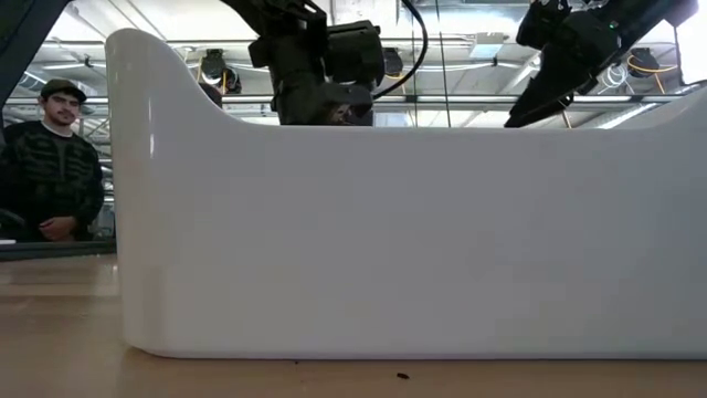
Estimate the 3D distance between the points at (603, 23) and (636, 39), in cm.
8.8
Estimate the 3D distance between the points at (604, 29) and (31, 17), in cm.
58.7
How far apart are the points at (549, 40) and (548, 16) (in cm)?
3.7
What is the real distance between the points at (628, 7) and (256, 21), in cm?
41.3
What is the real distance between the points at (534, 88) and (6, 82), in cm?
58.1
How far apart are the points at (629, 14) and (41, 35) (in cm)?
65.2
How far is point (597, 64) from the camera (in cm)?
34.7
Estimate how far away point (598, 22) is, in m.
0.334
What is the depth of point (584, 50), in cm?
37.0
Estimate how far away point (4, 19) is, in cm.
38.0
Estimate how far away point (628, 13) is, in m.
0.384
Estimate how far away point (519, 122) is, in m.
0.459
